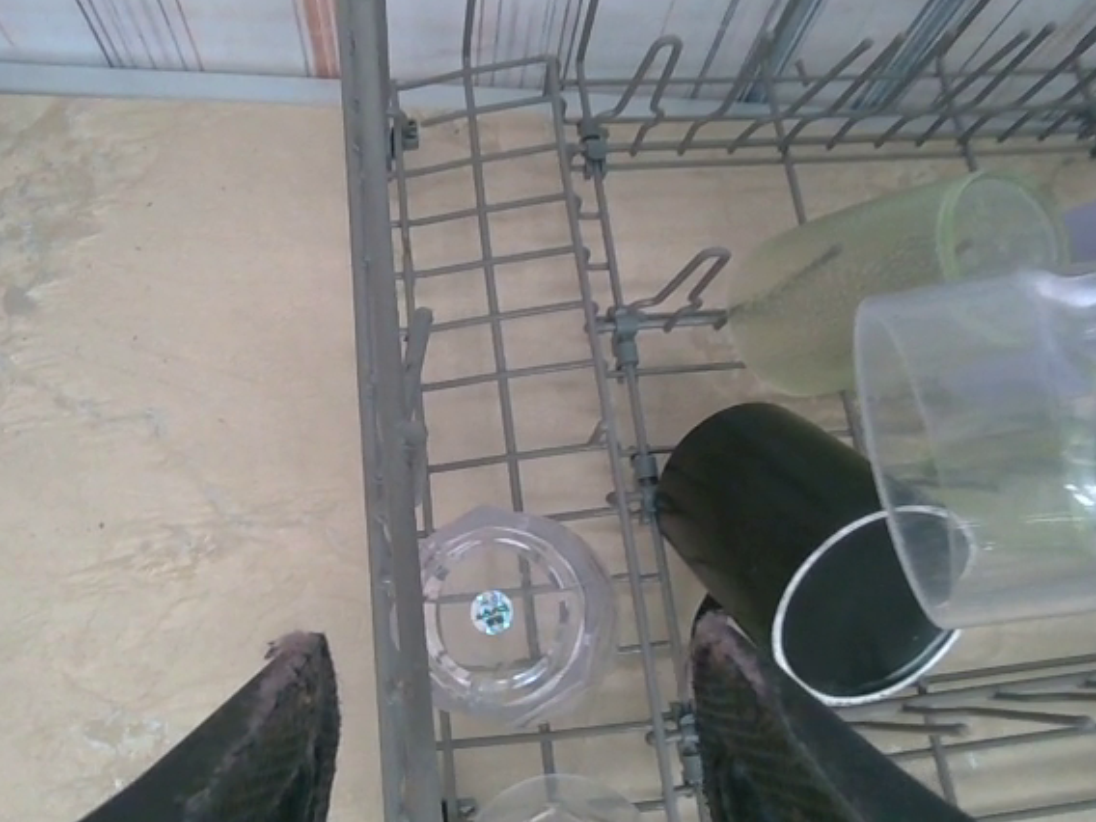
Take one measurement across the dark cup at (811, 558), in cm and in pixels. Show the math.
Physical size ≈ 12.2 cm
Opposite edges: (706, 421), (907, 683)
Size in pixels = sqrt((907 - 706)^2 + (683 - 421)^2) = 330 px
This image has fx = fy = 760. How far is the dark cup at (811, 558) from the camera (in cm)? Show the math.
Distance = focal length * physical size / size in pixels = 760 * 12.2 / 330 = 28.1 cm
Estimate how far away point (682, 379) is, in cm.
40.3
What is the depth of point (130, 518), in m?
0.357
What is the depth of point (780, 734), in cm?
6.9
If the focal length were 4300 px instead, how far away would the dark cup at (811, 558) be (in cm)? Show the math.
Distance = focal length * physical size / size in pixels = 4300 * 12.2 / 330 = 159.0 cm
